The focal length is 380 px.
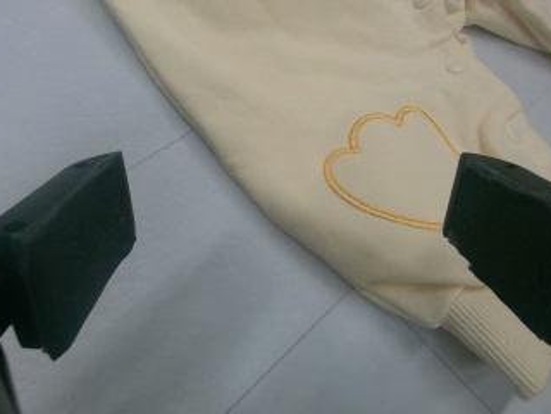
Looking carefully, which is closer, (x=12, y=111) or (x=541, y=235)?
(x=541, y=235)

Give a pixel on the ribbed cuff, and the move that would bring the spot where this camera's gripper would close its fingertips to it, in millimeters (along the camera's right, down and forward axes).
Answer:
(493, 340), offset (66, 46, 9)

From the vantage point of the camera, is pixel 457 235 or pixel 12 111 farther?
pixel 12 111

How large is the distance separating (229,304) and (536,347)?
0.320 ft

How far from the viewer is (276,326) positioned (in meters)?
0.131

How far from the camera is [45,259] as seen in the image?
62 millimetres

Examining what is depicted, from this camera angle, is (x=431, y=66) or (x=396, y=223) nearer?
(x=396, y=223)

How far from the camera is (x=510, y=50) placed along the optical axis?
21.4 centimetres

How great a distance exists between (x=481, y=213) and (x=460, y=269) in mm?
51

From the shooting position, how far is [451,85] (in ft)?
0.580

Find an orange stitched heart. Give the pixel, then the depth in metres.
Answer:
[393,163], 0.150 metres

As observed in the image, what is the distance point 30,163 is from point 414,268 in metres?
0.149

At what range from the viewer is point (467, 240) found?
0.288 ft

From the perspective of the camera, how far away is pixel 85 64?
0.555 feet

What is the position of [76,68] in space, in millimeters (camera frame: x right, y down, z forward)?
(-91, -64, 168)

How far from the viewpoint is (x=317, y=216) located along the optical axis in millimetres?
136

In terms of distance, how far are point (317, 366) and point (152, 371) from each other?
0.179 feet

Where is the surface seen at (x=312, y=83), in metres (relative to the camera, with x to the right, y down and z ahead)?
(0.016, -0.055, 0.168)

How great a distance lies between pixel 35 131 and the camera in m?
0.150
